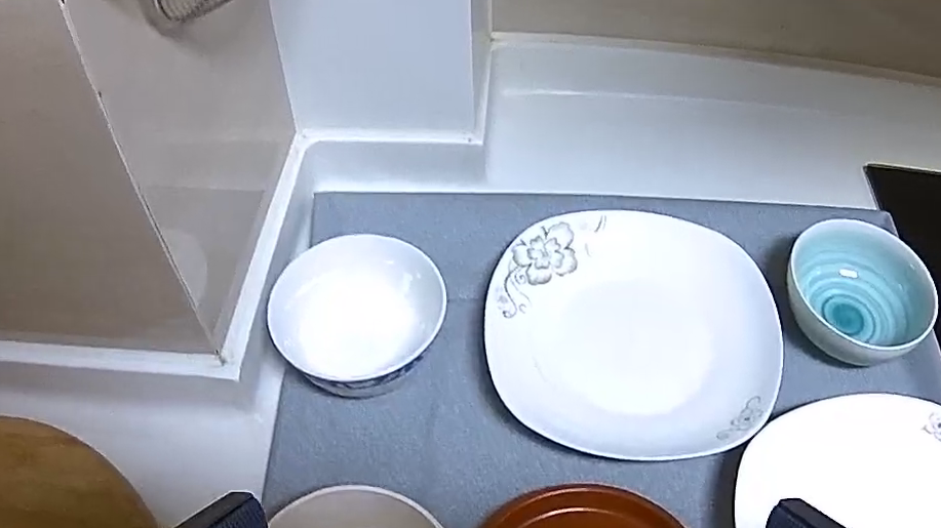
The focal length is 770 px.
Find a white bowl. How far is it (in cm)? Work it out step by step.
Pixel: (356, 314)
Edge pixels: (267, 310), (445, 310)
Apparent span = 445 − 267 = 178 px
Actual span ≈ 11.7 cm
Depth = focal length × actual span / apparent span = 770 × 11.7 / 178 = 50.6 cm
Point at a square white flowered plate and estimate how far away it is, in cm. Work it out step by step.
Pixel: (633, 334)
Edge pixels: (483, 330), (782, 342)
Apparent span = √((782 − 483)² + (342 − 330)²) = 299 px
Actual span ≈ 20.5 cm
Depth = focal length × actual span / apparent span = 770 × 20.5 / 299 = 52.8 cm
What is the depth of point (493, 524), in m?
0.448
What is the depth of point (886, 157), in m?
0.669
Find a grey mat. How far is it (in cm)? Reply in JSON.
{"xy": [413, 437], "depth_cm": 49.2}
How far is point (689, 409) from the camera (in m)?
0.500
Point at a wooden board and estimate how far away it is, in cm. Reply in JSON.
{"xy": [2, 498], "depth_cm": 44.5}
